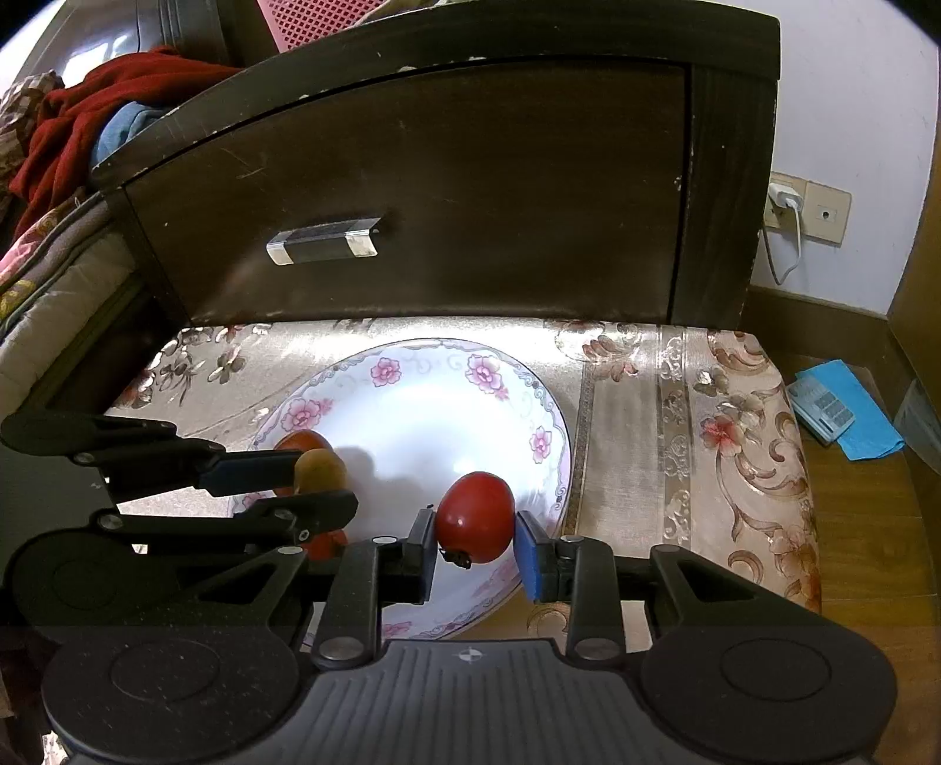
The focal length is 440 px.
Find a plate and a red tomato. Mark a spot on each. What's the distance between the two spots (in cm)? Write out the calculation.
Plate: pixel (413, 415), depth ~ 25.1 cm
Red tomato: pixel (475, 514), depth ~ 13.1 cm
Gap across the image ~ 4.6 cm
Depth gap = 25.1 - 13.1 = 12.0 cm
Straight-line distance = sqrt(gap across the image**2 + depth gap**2) = sqrt(4.6**2 + 12.0**2) = 12.9 cm
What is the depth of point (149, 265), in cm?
33.7
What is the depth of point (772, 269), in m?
0.523
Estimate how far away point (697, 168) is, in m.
0.173
